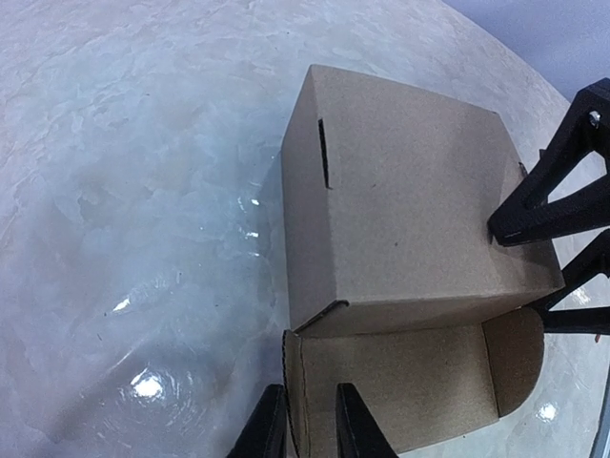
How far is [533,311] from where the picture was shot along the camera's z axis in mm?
132

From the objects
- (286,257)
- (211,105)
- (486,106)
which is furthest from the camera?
(486,106)

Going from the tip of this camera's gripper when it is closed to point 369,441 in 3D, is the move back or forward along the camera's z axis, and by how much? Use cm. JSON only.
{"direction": "back", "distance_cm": 3.1}

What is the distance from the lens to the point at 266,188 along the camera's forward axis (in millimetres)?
172

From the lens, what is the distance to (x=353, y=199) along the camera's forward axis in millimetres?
106

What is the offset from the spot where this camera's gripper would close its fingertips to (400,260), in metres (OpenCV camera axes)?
(0.028, -0.041, 0.006)

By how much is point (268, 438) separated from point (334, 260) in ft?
0.169

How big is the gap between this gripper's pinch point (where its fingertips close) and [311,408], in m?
0.041

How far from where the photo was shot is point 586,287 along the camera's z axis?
21.0 centimetres

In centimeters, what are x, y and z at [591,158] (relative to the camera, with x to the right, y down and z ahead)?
(37.4, -9.3, 32.3)

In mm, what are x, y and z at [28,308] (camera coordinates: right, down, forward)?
(-125, 35, 112)

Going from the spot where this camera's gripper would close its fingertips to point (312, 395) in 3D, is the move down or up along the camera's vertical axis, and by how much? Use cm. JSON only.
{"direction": "down", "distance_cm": 1.9}

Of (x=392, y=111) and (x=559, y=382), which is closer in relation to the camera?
(x=392, y=111)

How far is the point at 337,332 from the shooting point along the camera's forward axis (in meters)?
0.130

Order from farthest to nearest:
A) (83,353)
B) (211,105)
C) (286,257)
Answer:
1. (211,105)
2. (286,257)
3. (83,353)

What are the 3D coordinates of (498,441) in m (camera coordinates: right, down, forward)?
(0.105, 0.116, 0.138)

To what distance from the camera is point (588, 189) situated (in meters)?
0.086

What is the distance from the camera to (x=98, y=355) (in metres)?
0.115

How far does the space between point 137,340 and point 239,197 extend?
0.275 ft

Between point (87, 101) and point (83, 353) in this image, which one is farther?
point (87, 101)

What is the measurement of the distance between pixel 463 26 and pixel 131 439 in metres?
0.541

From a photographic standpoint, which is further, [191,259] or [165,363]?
[191,259]

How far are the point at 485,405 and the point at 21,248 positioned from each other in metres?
0.247

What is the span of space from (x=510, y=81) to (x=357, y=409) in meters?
0.415

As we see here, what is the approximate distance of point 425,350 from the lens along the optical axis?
15.0 centimetres

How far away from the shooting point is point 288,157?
0.164 metres

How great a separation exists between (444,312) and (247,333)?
8.1cm
